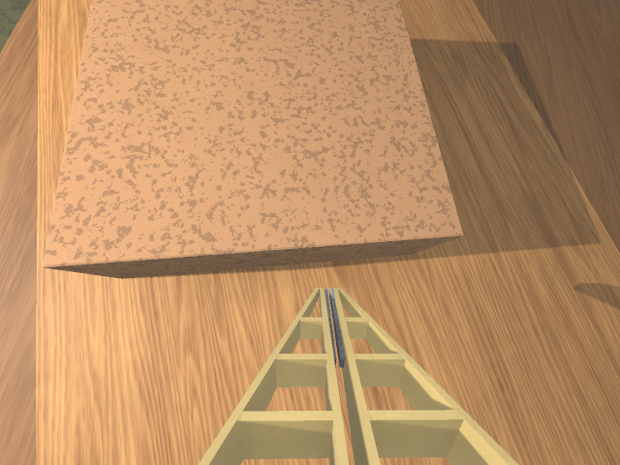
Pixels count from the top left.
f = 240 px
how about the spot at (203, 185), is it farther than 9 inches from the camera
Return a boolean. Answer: False
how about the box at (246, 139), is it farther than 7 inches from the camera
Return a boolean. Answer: False
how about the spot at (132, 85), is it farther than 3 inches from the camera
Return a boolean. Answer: True
